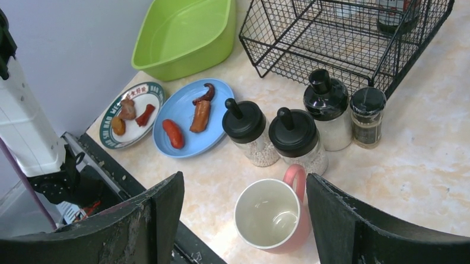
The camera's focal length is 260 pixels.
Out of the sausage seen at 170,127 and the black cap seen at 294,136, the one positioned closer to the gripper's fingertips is the black cap.
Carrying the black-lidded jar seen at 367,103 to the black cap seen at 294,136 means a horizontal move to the left in the frame.
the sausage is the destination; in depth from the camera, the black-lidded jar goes farther
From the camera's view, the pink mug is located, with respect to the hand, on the right.
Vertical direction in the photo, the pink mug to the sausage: up.
